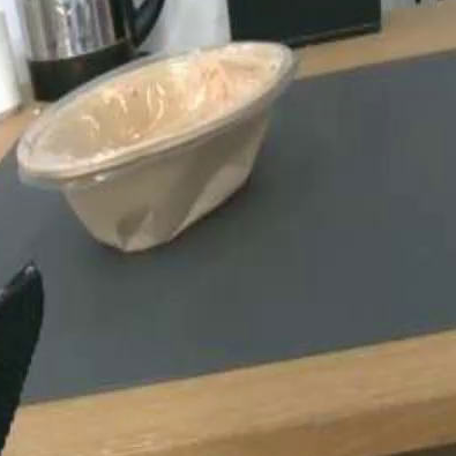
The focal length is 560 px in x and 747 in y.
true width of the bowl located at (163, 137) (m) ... 0.122
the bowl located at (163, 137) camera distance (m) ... 0.309
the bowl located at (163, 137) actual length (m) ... 0.183
